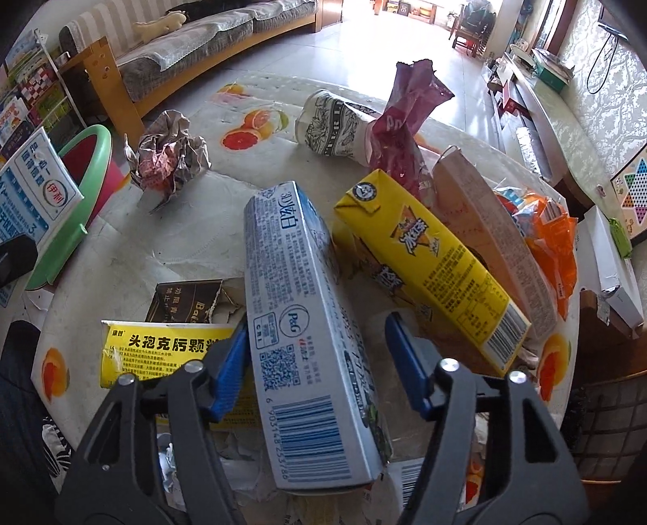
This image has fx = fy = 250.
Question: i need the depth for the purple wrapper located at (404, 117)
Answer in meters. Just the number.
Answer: 0.16

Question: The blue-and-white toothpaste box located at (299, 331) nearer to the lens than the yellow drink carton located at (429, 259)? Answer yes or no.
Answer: Yes.

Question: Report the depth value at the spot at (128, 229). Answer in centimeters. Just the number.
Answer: 18

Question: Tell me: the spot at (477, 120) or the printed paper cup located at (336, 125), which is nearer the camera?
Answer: printed paper cup located at (336, 125)

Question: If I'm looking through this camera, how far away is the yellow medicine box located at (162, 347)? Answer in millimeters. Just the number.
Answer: 101

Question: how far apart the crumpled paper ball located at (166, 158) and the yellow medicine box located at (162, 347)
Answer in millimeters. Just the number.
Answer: 141

